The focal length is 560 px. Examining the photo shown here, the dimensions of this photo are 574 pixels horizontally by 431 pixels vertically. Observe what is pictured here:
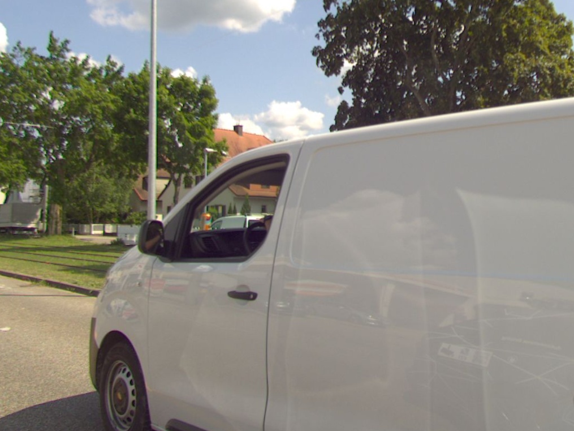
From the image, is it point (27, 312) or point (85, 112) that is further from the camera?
point (85, 112)

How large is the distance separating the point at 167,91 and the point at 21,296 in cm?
1948

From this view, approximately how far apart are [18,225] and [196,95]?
1056 inches

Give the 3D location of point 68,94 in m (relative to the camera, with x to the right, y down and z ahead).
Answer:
(-14.33, -7.95, 40.62)

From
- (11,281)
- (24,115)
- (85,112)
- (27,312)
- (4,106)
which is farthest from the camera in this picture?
(24,115)

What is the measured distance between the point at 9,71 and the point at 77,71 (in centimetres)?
407

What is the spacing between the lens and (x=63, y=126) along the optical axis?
4840 cm

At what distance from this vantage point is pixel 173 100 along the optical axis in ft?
101

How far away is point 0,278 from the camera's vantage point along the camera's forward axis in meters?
17.5

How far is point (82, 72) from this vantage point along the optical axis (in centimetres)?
4540

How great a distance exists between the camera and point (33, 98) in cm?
4072

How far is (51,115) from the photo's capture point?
42.9 meters

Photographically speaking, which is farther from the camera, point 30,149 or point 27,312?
point 30,149

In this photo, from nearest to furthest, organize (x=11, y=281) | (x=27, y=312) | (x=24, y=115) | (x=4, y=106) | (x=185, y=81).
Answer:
(x=27, y=312)
(x=11, y=281)
(x=185, y=81)
(x=4, y=106)
(x=24, y=115)

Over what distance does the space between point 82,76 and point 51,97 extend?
2504 millimetres

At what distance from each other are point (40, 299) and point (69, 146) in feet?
102

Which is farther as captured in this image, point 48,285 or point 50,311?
point 48,285

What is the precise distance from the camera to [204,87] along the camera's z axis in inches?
1249

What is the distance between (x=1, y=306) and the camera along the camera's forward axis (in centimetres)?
1181

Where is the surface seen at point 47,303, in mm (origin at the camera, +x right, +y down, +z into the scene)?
(-4666, 1671, 12278)

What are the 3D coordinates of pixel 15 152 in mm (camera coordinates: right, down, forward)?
(-20369, -4824, 47213)

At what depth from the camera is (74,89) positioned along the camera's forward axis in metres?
42.3

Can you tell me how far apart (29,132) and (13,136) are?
3.80ft
